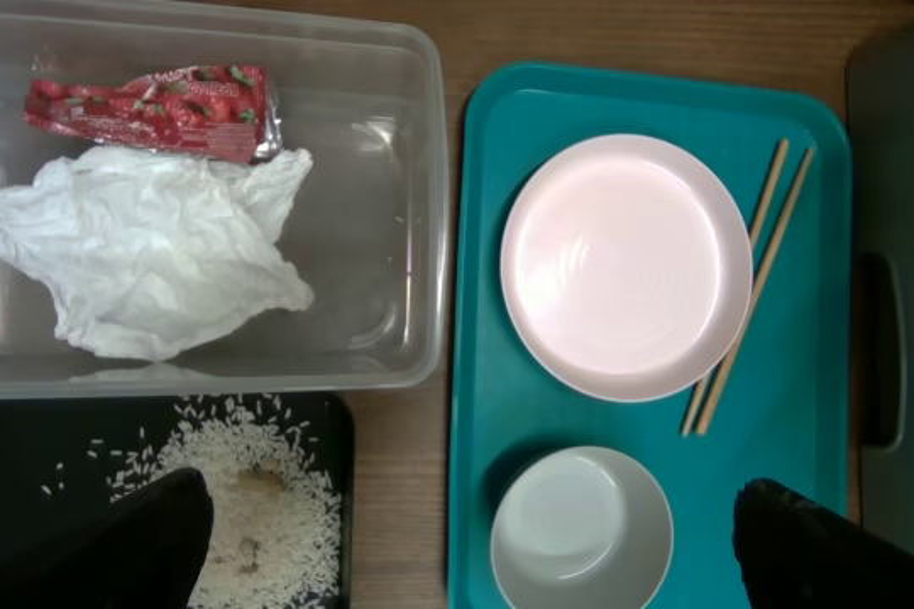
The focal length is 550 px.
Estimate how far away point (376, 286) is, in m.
0.376
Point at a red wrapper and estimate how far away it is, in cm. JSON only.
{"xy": [197, 109], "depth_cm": 32.0}
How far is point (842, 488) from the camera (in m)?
0.417
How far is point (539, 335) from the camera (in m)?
0.391
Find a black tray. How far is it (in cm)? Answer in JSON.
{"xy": [27, 433], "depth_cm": 33.6}
